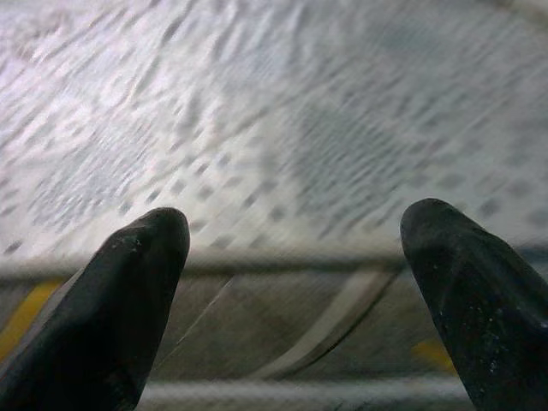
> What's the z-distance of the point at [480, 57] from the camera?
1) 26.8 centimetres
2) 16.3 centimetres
1
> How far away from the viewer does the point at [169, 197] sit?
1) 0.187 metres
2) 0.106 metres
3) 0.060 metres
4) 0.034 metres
1
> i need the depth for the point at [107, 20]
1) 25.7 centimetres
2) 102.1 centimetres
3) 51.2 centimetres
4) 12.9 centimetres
3
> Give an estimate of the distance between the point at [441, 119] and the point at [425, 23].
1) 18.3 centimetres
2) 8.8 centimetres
1
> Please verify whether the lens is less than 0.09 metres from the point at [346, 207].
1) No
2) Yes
1
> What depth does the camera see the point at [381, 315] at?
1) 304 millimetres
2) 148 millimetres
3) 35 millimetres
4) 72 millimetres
2
